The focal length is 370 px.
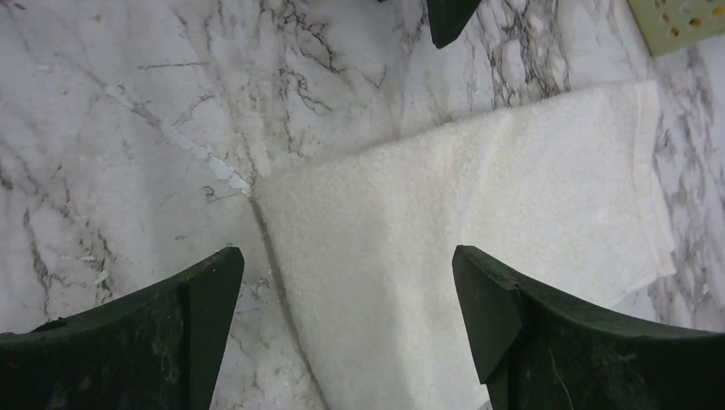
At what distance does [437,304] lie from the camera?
22.1 cm

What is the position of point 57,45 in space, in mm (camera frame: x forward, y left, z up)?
(164, 138, 72)

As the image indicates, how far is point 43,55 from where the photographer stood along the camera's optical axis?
16.1cm

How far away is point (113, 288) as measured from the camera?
16.2 centimetres

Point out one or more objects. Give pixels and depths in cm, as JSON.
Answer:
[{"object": "white towel", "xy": [479, 214], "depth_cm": 23.1}, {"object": "basket", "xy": [685, 20], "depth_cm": 31.6}]

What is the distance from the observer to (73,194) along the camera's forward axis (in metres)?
0.160

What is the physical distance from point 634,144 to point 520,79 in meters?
0.100

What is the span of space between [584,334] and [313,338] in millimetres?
144

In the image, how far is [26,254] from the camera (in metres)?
0.151

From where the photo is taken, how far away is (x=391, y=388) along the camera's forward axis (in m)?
0.205

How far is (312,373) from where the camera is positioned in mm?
191

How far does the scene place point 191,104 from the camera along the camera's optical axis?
18.3cm

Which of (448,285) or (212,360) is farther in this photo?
(448,285)

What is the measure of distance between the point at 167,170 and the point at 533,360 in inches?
6.67

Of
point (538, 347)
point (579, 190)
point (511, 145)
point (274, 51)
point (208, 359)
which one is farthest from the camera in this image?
point (579, 190)

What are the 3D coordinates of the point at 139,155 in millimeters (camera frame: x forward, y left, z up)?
(172, 105, 24)

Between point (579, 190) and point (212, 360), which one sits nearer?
point (212, 360)

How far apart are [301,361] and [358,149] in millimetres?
120
